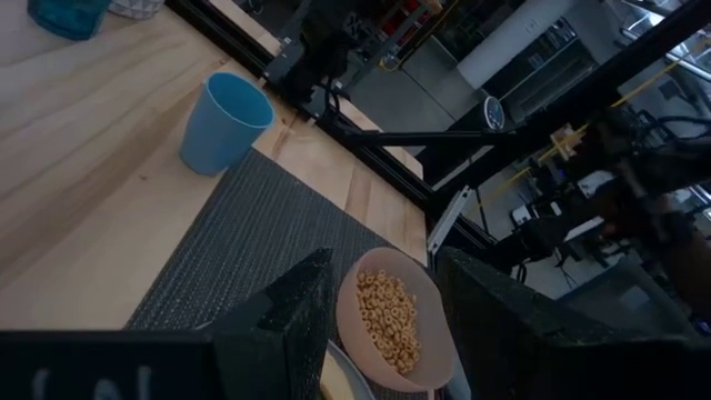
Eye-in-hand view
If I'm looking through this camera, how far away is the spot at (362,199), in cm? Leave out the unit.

63.5

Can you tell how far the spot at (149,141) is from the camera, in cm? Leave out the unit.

39.9

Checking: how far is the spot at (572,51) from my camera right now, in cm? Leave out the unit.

443.0

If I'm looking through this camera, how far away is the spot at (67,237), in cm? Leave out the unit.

28.9

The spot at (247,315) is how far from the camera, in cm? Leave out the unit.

6.6

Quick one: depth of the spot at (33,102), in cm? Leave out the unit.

33.4

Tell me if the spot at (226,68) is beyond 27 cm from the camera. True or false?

true

